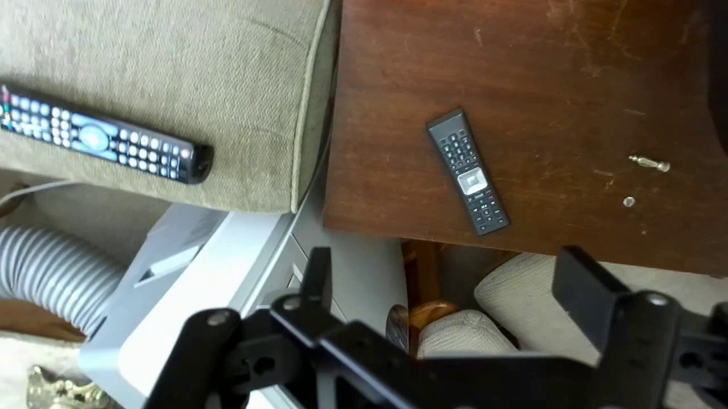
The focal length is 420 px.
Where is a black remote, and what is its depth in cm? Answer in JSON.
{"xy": [448, 129], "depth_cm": 54.5}
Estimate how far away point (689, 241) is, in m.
0.637
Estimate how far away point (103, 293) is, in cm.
71.6
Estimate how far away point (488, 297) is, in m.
1.039
